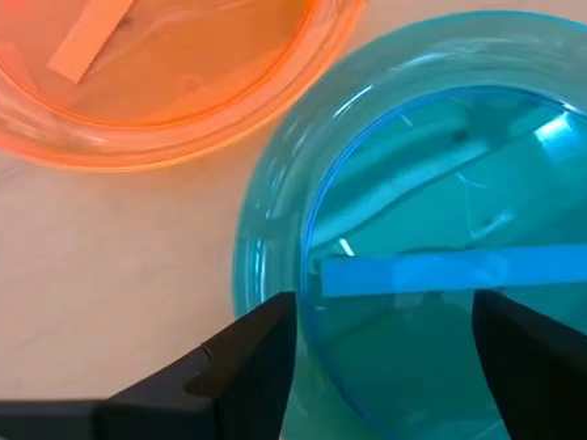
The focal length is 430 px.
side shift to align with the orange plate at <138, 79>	Left 7.7 cm
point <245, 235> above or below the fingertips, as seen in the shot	Above
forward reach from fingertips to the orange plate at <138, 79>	5.1 cm
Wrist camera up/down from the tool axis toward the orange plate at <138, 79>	Up
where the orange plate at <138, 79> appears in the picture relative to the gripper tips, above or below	Above
